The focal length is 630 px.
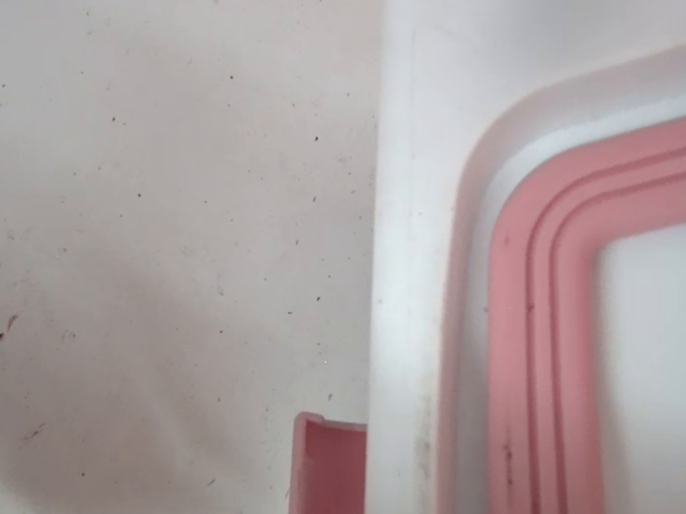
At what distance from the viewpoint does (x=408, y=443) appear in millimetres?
106

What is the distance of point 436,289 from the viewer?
11.3cm

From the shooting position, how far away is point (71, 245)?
0.324m

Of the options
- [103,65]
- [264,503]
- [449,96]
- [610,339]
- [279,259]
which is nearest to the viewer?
[610,339]

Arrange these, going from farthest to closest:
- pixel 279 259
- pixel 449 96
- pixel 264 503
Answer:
1. pixel 279 259
2. pixel 264 503
3. pixel 449 96

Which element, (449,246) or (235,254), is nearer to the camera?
(449,246)

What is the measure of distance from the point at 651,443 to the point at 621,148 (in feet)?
0.156

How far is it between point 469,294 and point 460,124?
0.033 meters

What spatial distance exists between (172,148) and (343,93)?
0.092m

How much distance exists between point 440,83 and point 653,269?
5.4 cm

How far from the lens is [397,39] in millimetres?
137

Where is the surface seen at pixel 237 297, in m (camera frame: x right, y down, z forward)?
(-0.046, 0.018, 0.279)

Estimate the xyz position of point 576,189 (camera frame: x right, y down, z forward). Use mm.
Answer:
(41, -11, 109)

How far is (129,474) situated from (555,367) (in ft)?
0.713

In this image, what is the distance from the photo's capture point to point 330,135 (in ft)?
0.968

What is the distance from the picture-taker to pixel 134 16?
0.373 m

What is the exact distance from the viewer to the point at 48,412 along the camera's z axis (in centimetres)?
29.1

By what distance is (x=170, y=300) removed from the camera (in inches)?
11.46

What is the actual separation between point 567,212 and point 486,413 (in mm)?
36

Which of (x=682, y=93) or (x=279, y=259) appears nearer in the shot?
(x=682, y=93)

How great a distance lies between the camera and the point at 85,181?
1.107 ft

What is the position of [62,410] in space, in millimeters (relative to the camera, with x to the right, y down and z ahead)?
(-127, 67, 289)

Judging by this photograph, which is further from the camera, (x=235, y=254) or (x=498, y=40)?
(x=235, y=254)
